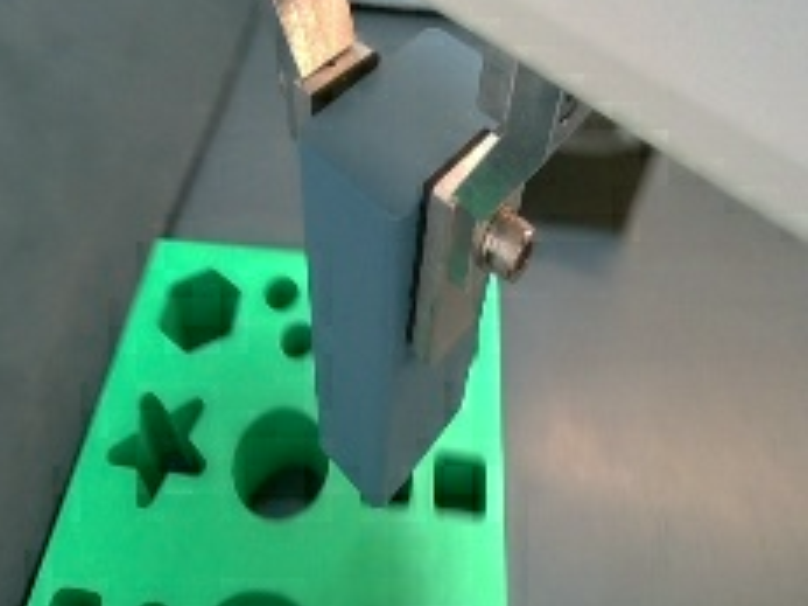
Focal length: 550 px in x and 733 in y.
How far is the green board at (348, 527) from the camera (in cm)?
29.0
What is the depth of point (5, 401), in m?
0.33
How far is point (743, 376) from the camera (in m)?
0.37
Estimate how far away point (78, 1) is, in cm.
43.1
